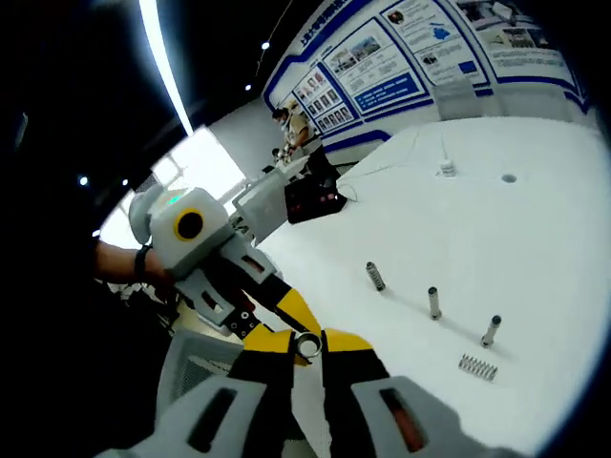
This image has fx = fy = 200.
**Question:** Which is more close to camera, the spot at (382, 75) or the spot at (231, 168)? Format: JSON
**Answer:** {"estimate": "spot at (382, 75)"}

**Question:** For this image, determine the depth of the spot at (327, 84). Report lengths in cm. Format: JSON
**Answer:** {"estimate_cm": 236}

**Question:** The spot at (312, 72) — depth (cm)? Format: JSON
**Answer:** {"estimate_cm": 232}

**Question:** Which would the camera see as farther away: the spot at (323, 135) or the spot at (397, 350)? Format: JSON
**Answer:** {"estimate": "spot at (323, 135)"}

